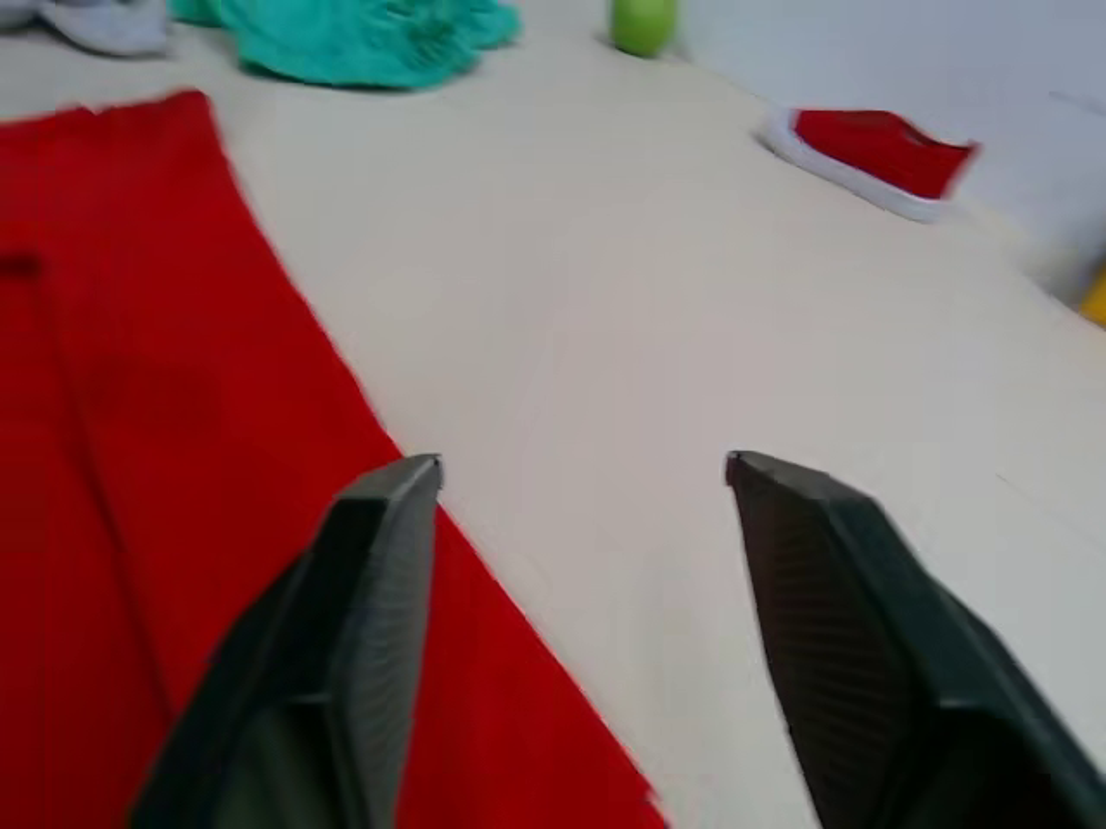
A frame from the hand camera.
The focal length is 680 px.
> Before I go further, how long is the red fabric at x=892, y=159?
Somewhere around 13.5 cm.
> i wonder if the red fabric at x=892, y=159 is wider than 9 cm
No.
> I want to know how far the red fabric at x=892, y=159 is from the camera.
I'd estimate 52.7 cm.
